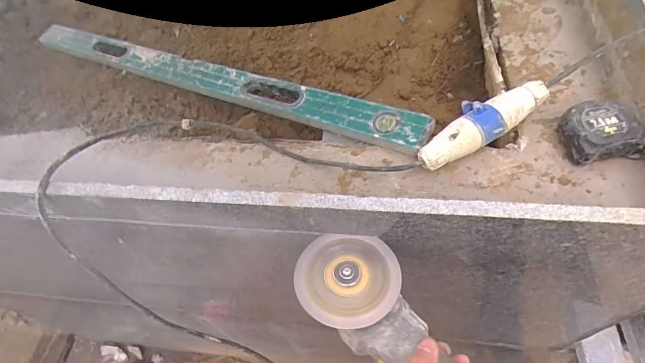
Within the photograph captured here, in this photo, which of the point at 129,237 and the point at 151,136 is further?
the point at 151,136

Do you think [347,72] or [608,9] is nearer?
[608,9]

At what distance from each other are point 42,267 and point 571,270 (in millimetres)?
1124

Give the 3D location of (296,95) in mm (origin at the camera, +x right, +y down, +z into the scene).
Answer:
(-44, -144, 622)

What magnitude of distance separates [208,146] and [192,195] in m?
0.207

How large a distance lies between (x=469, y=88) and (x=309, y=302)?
0.597 m

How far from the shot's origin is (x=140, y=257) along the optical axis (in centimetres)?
57.6

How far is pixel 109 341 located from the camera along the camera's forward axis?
1.467 metres

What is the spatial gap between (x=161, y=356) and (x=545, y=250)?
1421mm

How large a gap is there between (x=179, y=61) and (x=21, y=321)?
1.091 meters

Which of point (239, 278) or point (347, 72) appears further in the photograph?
point (347, 72)

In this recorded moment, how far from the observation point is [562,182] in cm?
47.2

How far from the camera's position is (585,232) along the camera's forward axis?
348mm

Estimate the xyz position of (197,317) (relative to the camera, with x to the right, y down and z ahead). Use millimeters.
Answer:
(-306, 334, 909)

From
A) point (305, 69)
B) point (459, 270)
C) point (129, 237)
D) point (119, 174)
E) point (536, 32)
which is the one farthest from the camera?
point (305, 69)

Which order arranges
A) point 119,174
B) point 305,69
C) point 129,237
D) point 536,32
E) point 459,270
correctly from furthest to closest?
point 305,69, point 536,32, point 119,174, point 129,237, point 459,270

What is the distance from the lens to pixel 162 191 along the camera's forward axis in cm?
40.8

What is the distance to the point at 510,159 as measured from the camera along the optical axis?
49.9cm

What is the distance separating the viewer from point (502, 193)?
47.9 centimetres

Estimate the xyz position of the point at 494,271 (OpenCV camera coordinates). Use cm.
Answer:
(20.7, 10.8, 44.7)

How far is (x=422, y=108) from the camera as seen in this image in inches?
30.86

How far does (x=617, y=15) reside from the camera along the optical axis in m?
0.545

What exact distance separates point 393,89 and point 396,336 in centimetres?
58.4
